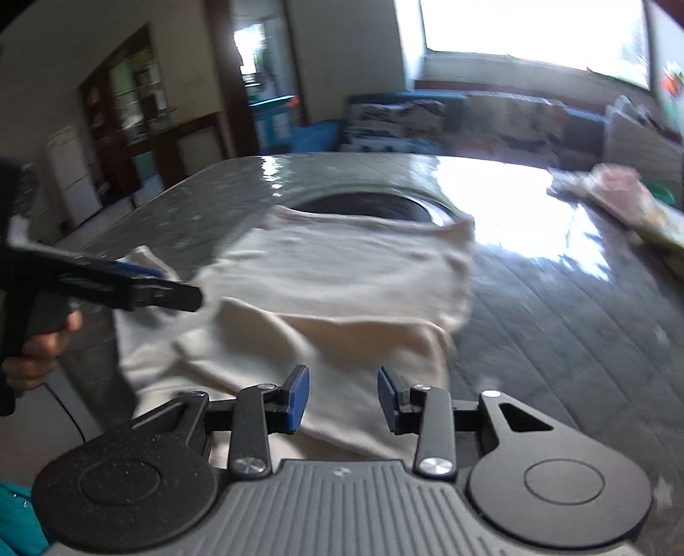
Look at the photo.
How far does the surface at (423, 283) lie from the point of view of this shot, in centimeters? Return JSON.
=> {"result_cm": 28}
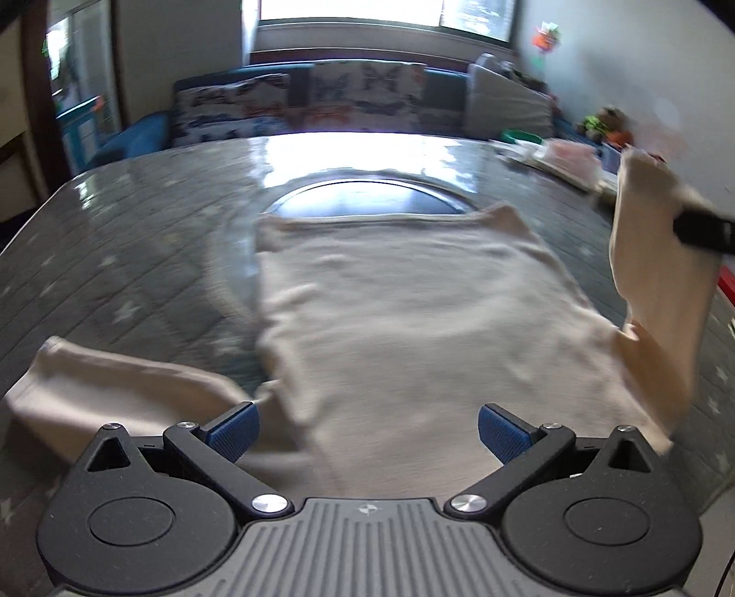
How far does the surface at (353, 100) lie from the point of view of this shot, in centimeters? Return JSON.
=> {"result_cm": 151}
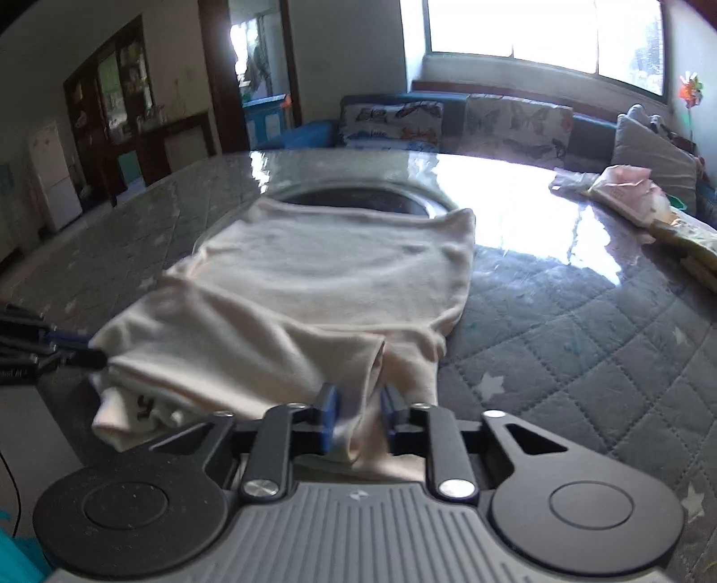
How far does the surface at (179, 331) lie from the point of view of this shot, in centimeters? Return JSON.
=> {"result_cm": 22}
